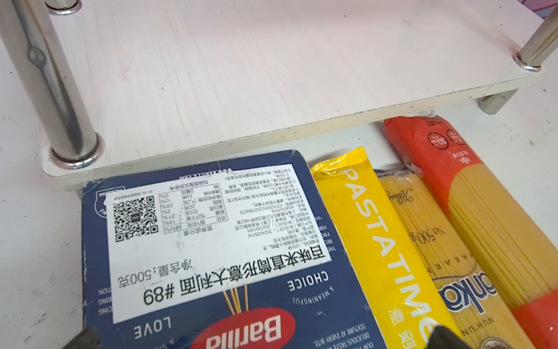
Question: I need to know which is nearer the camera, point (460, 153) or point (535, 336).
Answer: Going with point (535, 336).

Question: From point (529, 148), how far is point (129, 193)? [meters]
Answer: approx 0.456 meters

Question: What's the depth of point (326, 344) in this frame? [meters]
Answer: I'd say 0.165 meters.

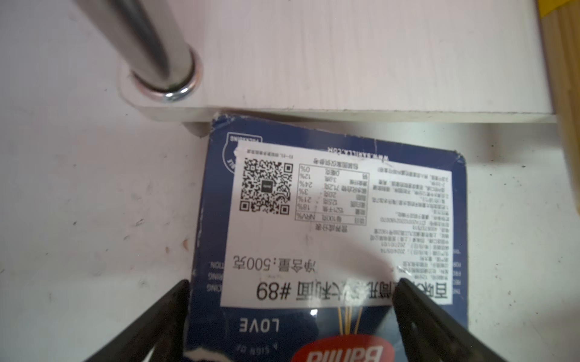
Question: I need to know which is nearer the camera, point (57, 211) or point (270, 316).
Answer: Going with point (270, 316).

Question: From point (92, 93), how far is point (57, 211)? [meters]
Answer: approx 0.079 meters

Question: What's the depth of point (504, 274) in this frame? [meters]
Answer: I'd say 0.194 meters.

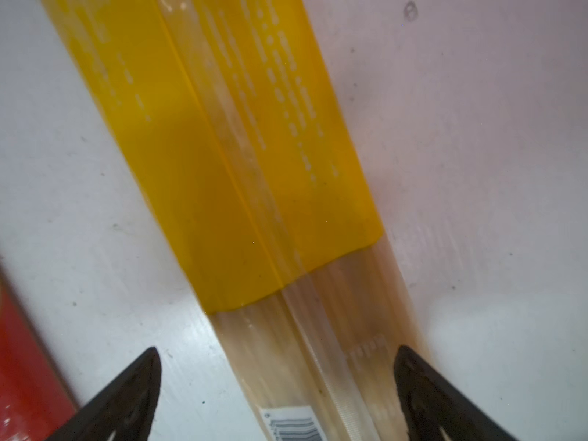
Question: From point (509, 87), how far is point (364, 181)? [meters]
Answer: approx 0.061 meters

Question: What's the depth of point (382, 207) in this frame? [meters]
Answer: I'd say 0.112 meters.

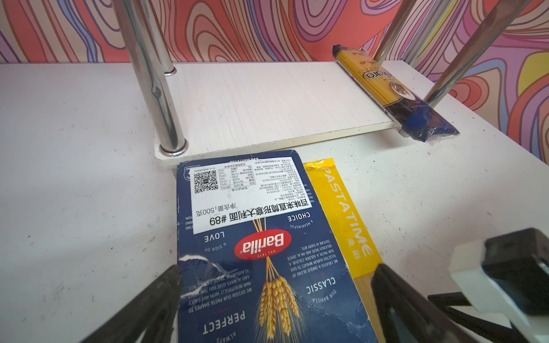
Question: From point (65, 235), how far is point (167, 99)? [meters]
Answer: approx 0.183 meters

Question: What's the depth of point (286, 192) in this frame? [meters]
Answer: I'd say 0.201 meters.

